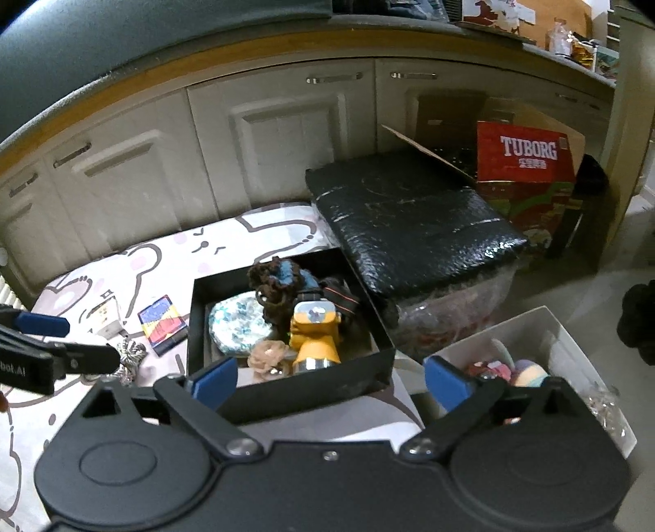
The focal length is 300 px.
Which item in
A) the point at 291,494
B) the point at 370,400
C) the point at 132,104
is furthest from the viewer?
the point at 132,104

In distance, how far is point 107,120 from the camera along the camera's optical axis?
0.381 metres

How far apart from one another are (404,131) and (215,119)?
0.381 meters

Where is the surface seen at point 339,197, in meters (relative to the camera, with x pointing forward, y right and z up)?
(0.469, 0.008, 0.137)

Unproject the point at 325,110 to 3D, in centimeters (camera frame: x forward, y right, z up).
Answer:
(51.2, -1.6, 32.9)

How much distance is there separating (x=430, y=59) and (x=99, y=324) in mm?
769

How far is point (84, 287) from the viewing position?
1.592 ft

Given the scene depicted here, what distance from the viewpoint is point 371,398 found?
30.2 cm

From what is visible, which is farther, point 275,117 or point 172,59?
point 275,117

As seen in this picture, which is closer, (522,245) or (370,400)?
(370,400)

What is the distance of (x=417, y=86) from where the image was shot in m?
0.508

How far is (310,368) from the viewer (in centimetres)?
28.5

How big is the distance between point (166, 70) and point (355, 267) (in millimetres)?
448

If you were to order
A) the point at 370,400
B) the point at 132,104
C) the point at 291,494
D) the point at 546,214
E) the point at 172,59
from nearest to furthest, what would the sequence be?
the point at 291,494 → the point at 370,400 → the point at 172,59 → the point at 132,104 → the point at 546,214

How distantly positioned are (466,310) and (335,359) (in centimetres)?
20.8

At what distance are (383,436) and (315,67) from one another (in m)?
0.571

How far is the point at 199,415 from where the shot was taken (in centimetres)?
6.3

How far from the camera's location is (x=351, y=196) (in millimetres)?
464

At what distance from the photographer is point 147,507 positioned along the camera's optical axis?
0.109 ft

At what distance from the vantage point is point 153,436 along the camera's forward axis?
0.052m

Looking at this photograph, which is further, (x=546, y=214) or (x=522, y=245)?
(x=546, y=214)

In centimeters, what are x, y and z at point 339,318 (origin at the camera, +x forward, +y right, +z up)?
(30.2, 0.5, -3.4)

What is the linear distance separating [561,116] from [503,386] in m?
0.964
